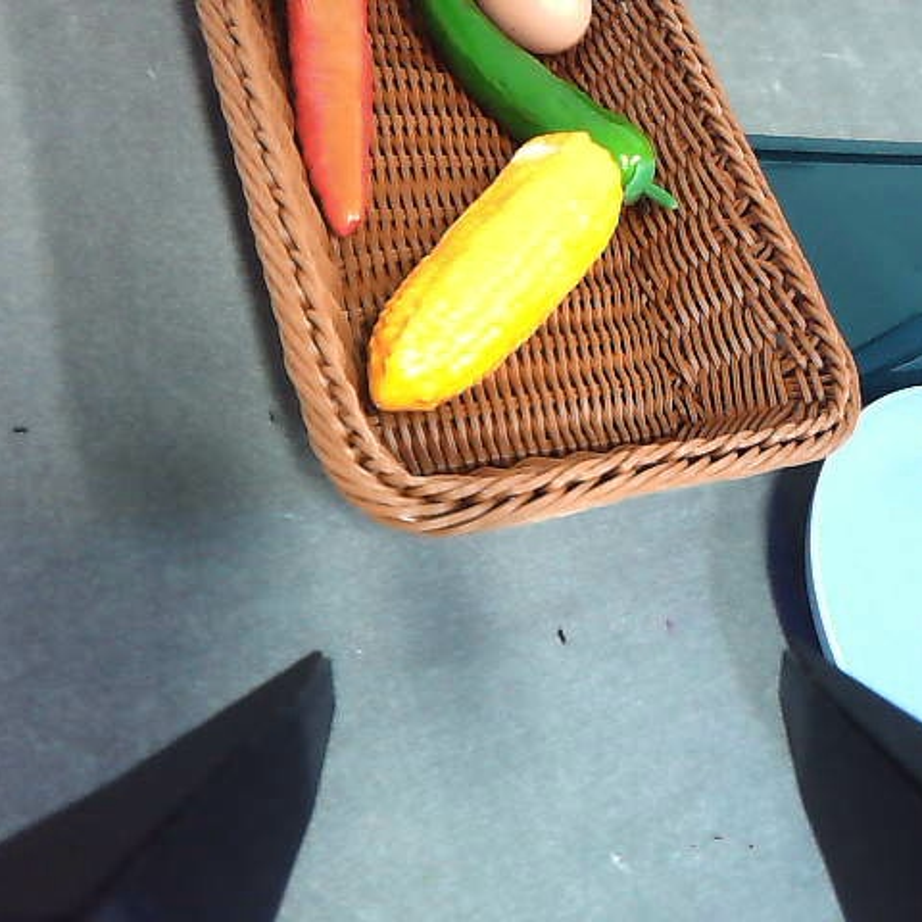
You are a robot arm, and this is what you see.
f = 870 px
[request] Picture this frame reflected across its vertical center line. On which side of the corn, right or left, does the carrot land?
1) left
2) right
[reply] 2)
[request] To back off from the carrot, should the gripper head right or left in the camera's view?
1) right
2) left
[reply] 1)
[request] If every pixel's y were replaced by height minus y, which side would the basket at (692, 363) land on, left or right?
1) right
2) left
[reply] 1)
